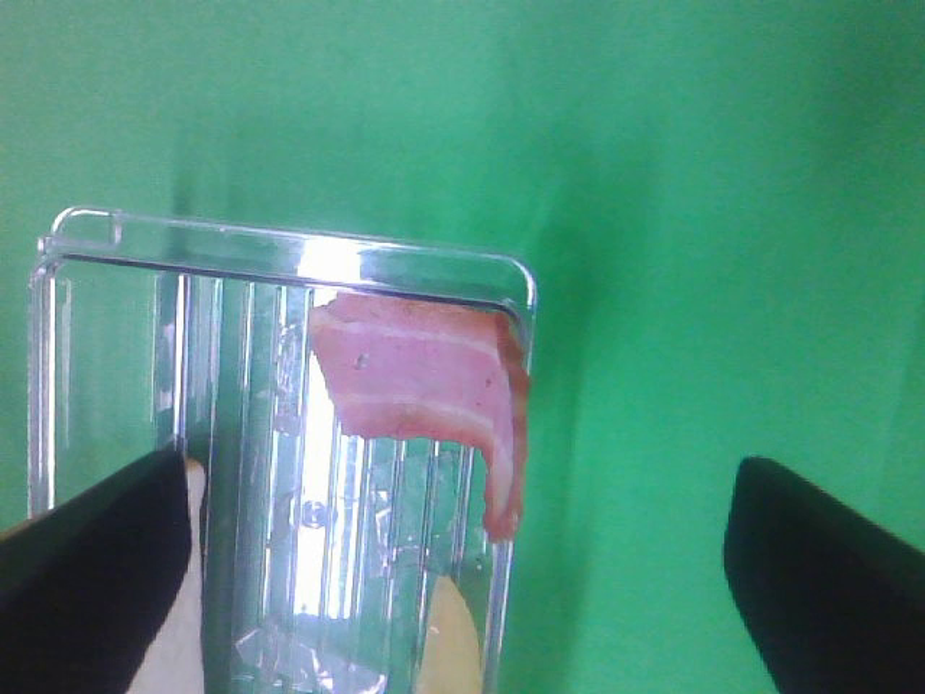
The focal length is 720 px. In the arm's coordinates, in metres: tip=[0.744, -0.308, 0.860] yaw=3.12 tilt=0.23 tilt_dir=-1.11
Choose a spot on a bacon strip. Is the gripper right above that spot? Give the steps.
Bacon strip: at (412, 369)
Going straight down, the gripper lands at: (489, 383)
Error right in the picture ~ -0.024 m
Error up in the picture ~ 0.001 m
Picture right, in the arm's axes = (cos(yaw), sin(yaw)) = (cos(3.12), sin(3.12)) = (-1.000, 0.022)
Picture up, in the arm's axes = (-sin(yaw), cos(yaw)) = (-0.022, -1.000)
Move = error right * picture right + error up * picture up = -0.024 * (-1.000, 0.022) + 0.001 * (-0.022, -1.000) = (0.024, -0.002) m
New position = tip + move = (0.744, -0.308) + (0.024, -0.002) = (0.768, -0.310) m
Distance to move = sqrt(0.024**2 + (-0.002)**2) = 0.024 m
Lined up (within 0.02 m)? 0.024 >= 0.02, so no
